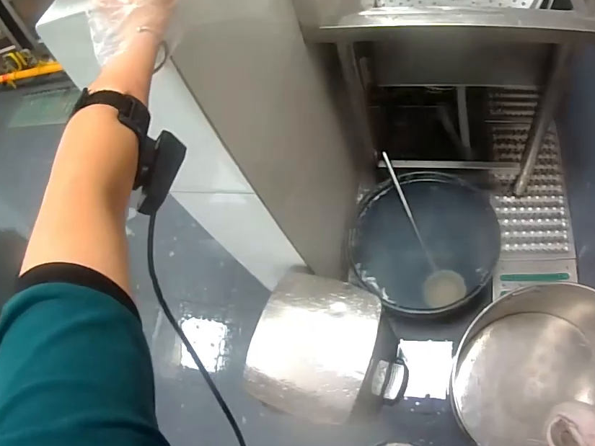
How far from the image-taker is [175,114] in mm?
998

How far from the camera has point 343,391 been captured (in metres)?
0.853

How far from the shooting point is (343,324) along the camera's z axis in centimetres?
90.7

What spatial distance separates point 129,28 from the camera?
0.376m

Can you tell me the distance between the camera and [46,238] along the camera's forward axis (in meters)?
0.234

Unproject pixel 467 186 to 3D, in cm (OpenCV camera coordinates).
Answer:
(57.0, -11.8, 141.2)

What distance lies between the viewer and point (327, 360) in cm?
88.5

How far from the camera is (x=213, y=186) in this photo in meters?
1.059

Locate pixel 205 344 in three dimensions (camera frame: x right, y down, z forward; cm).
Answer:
(-31.5, 40.4, 142.6)

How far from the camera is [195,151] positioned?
3.448 feet

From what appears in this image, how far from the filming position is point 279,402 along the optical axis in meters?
0.878

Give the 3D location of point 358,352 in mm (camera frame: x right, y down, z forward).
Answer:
(116, 270, 889)
